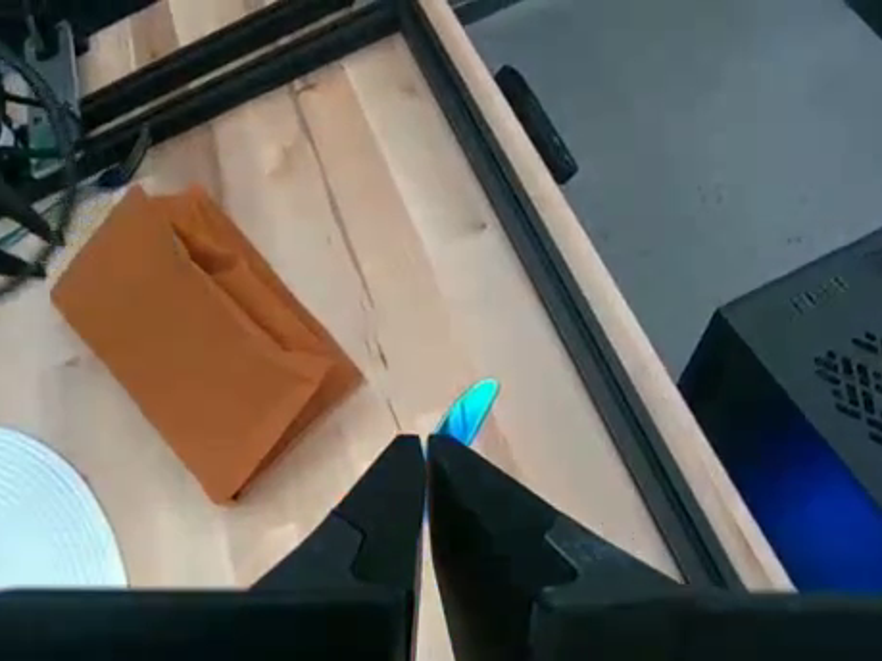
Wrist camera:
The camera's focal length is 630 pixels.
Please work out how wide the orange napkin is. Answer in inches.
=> Edge to edge, the orange napkin spans 5.1 in.
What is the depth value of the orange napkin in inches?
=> The z-distance from the camera to the orange napkin is 15.8 in.
